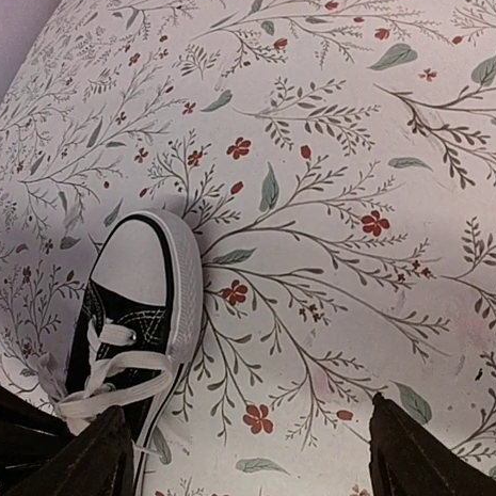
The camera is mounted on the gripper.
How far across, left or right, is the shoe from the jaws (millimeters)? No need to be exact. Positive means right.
-61
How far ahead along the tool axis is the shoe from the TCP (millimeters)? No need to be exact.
85
